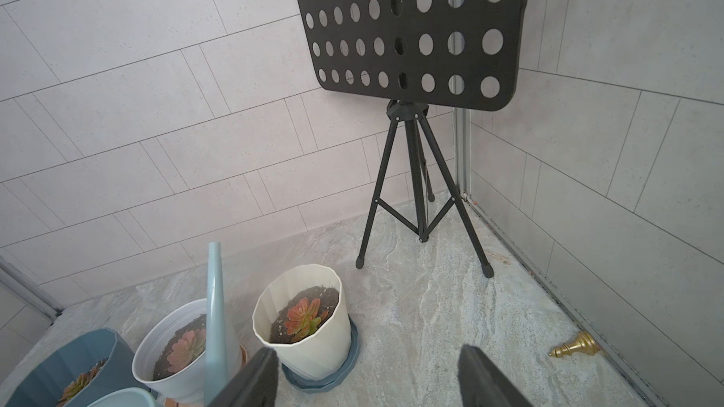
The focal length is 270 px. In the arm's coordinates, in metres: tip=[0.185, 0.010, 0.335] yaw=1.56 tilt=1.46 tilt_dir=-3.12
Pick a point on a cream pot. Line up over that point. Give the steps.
Cream pot: pixel (304, 320)
Going straight down, the gripper lands: below the picture
Offset right in the picture: about -0.162 m
Offset up in the picture: about 0.210 m
Picture right, in the arm's axes = (cos(yaw), sin(yaw)) = (cos(1.56), sin(1.56)) = (0.011, 1.000)
Picture up, in the arm's axes = (-sin(yaw), cos(yaw)) = (-1.000, 0.011)
Move = offset right * picture right + offset up * picture up = -0.162 * (0.011, 1.000) + 0.210 * (-1.000, 0.011) = (-0.212, -0.160) m
Goal = tip + move = (0.185, 0.010) + (-0.212, -0.160) = (-0.027, -0.150) m
Length of the move = sqrt((-0.212)^2 + (-0.160)^2) = 0.266 m
Lined up to begin with (within 0.02 m)? 0.266 >= 0.02, so no
